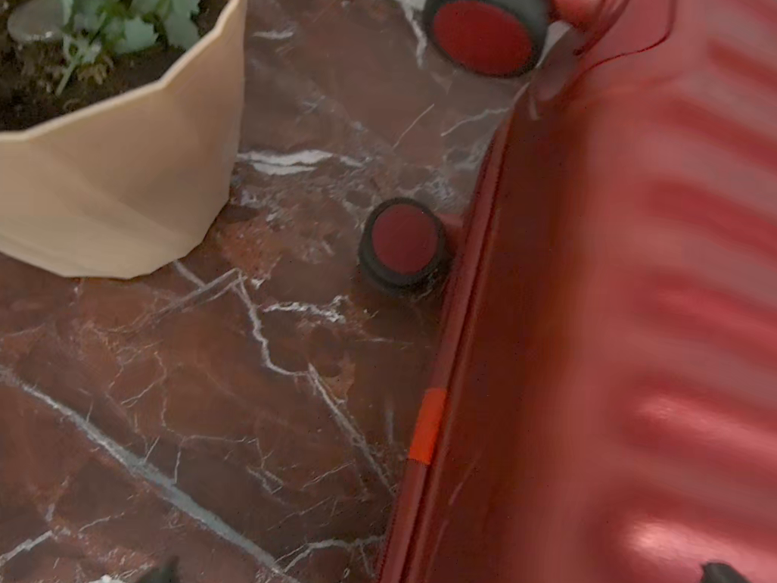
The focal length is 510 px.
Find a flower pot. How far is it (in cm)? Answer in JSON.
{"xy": [94, 194], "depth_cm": 21.0}
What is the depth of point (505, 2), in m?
0.190
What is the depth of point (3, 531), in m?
0.280
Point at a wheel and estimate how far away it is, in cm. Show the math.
Pixel: (488, 17)
Endpoints: (427, 0), (544, 39)
Apparent size = √((544 − 427)² + (39 − 0)²) = 123 px
True size ≈ 4.8 cm
Distance = focal length × true size ÷ apparent size = 510 × 4.8 ÷ 123 = 19.9 cm
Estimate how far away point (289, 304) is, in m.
0.358
